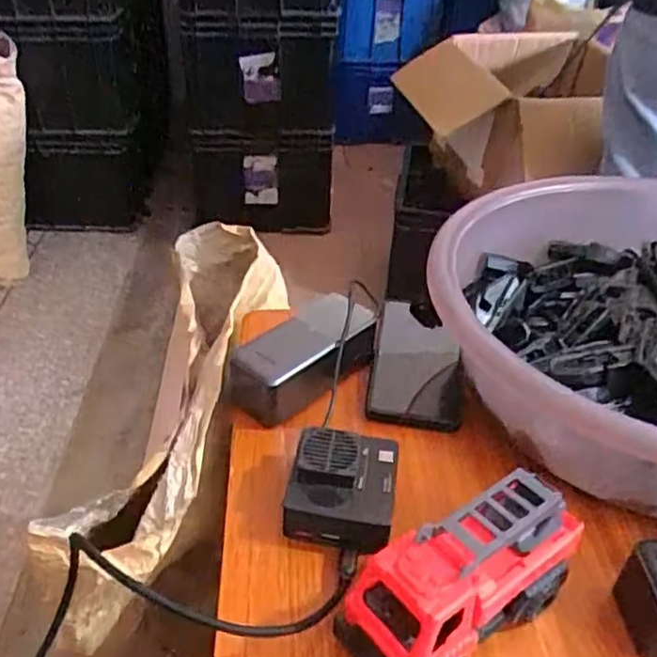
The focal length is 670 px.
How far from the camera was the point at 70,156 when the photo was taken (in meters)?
2.22

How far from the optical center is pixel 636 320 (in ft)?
1.72

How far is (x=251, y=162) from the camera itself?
2207 millimetres

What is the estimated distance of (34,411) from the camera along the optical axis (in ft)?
5.04

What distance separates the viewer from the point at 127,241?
87.38 inches

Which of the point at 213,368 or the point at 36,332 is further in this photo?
the point at 36,332

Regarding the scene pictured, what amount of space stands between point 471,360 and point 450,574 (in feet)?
0.58

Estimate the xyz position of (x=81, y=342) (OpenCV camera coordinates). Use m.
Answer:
(-0.675, 0.039, 1.806)

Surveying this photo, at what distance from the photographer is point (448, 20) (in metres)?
2.39

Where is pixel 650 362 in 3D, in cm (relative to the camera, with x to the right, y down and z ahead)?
(21.7, 2.3, 46.6)

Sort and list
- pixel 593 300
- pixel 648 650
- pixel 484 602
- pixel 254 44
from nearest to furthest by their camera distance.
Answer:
pixel 484 602 → pixel 648 650 → pixel 593 300 → pixel 254 44

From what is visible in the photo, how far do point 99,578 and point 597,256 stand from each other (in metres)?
0.50

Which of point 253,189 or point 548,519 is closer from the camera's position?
point 548,519

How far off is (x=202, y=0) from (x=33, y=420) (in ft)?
4.61

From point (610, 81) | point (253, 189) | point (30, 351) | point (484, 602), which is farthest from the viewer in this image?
point (253, 189)

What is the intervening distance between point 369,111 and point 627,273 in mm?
2356

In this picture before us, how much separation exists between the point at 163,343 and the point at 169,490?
124.2 centimetres

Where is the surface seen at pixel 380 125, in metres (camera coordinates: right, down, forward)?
(0.208, -0.827, 2.786)

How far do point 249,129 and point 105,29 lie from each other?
523mm

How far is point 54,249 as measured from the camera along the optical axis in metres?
2.21

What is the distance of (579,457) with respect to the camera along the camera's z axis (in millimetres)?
459

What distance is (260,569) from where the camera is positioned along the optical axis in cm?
43.0

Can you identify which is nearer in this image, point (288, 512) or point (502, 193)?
point (288, 512)
